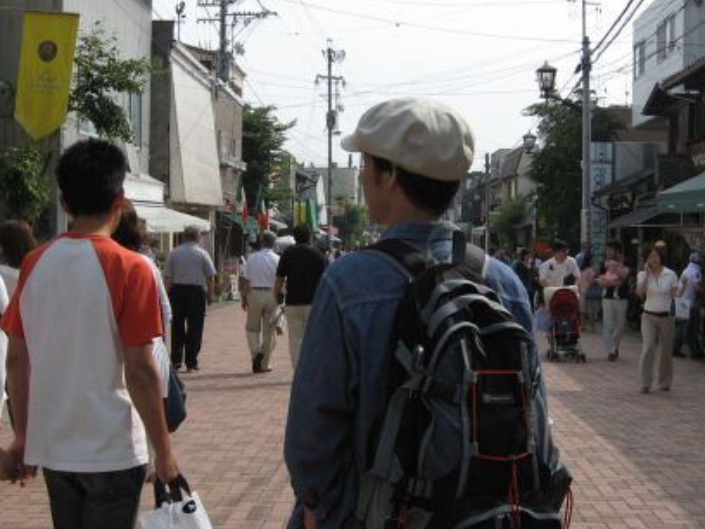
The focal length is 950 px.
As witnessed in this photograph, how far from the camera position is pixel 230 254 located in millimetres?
39390

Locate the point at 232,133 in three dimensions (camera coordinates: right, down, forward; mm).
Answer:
(-4795, -5211, 37837)

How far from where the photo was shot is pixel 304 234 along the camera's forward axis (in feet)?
35.8

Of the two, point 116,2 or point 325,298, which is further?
point 116,2

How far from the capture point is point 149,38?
23.8 m

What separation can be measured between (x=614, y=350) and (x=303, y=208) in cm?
3632

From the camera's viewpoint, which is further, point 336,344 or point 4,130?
point 4,130

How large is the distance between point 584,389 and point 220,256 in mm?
27057

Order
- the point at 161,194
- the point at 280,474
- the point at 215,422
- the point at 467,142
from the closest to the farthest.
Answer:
the point at 467,142 < the point at 280,474 < the point at 215,422 < the point at 161,194

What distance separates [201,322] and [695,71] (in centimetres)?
1257

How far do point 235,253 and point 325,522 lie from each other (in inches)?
1513

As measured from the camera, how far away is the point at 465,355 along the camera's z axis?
71.7 inches

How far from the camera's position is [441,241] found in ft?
6.98

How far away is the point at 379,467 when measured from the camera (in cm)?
186

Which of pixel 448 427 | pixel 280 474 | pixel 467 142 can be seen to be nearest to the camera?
pixel 448 427

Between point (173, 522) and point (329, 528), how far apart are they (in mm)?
1060

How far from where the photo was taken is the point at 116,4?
68.4 feet

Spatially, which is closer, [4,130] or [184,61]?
[4,130]

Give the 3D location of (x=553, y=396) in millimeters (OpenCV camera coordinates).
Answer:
(2282, 1498, 10692)

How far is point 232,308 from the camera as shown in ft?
84.3

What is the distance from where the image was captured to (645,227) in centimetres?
2293

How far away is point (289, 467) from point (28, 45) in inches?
530

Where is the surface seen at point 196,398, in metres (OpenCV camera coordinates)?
(-1.67, 1.43, 10.14)
